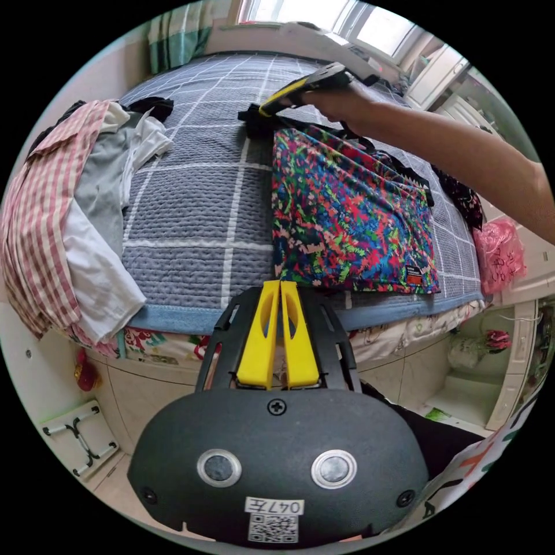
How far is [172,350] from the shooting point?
0.577 feet

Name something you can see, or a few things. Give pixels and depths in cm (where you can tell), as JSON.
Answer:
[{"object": "pink bag", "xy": [500, 254]}, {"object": "grey checked bed", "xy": [191, 202], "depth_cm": 20.0}, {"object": "red checked shirt", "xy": [40, 191]}, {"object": "colorful short sleeve", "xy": [347, 214], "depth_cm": 22.8}]

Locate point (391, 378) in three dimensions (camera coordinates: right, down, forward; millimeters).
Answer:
(692, 603, 749)

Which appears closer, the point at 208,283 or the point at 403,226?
the point at 208,283

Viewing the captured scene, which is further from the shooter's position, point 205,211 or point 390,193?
point 390,193

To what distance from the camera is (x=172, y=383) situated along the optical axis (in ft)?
1.87

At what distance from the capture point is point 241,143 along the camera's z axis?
0.783ft

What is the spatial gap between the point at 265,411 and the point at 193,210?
0.24 metres

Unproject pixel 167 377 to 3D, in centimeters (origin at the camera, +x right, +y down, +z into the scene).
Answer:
(-52.7, 45.1, 57.2)

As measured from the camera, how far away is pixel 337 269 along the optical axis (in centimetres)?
20.7

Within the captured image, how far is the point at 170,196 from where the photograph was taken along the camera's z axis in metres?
0.19

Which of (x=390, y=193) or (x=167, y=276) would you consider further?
(x=390, y=193)

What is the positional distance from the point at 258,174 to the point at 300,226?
126mm

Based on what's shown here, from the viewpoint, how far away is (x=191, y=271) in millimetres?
187

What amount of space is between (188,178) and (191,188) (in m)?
0.02

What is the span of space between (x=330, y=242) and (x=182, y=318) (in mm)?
214

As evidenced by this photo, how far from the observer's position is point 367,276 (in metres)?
0.22

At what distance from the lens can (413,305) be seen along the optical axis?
9.96 inches
